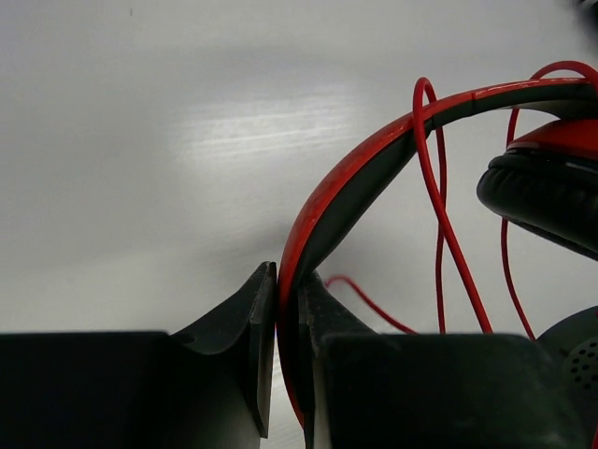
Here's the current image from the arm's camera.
- straight-line distance pixel column 227, row 292 to the headband at column 369, row 154 (cm): 18
- camera depth of pixel column 33, row 306 (cm): 22
- viewer distance to the headband at column 369, row 154 (cm): 11
- distance camera to pixel column 227, row 292 (cm): 26
- depth reading for pixel column 281, row 377 (cm): 27
- farther one between pixel column 252, row 76 and pixel column 352, row 192: pixel column 252, row 76
- pixel column 239, row 152 depth value (cm): 26
